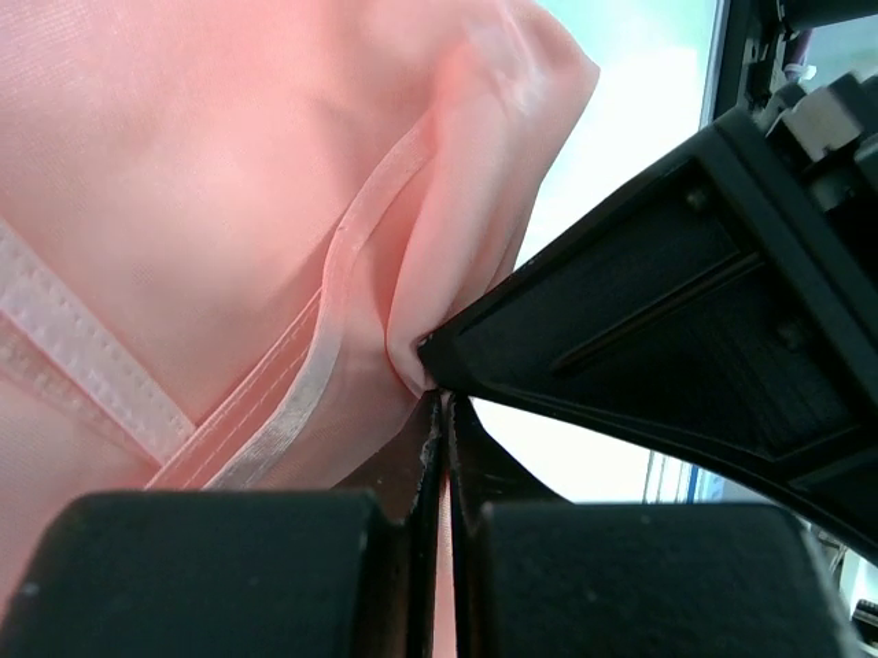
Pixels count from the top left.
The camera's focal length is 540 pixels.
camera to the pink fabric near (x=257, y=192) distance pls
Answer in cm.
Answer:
about 11.2 cm
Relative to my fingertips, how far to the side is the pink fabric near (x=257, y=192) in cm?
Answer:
left by 3.8 cm
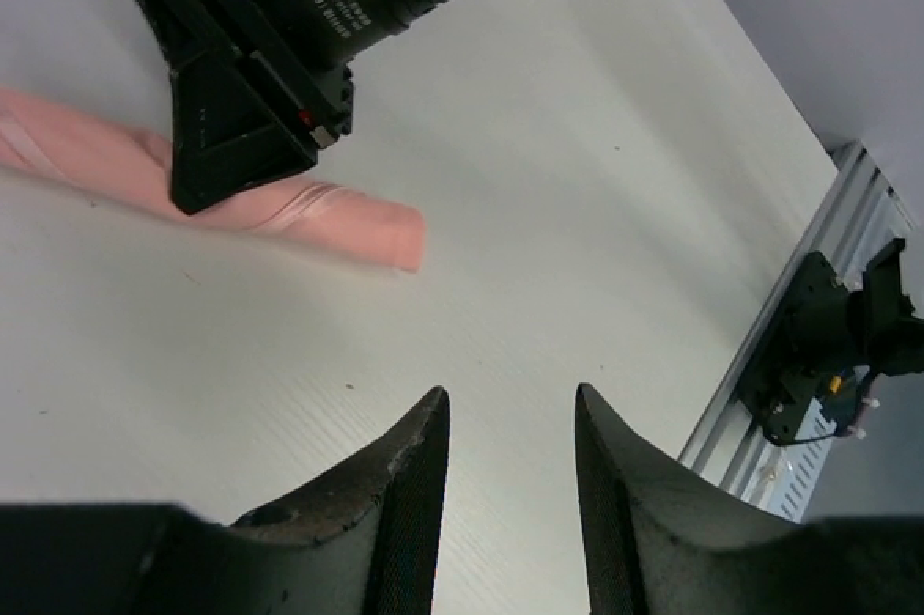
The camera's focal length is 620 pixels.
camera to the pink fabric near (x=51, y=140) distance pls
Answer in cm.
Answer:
about 27.1 cm
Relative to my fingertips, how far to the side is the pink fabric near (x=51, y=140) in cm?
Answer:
left by 20.3 cm
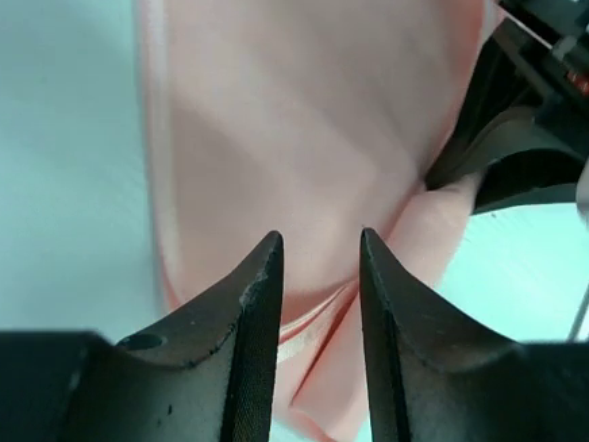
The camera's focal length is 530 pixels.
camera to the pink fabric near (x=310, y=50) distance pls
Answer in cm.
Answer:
about 24.7 cm
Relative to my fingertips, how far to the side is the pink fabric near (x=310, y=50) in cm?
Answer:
left by 0.4 cm
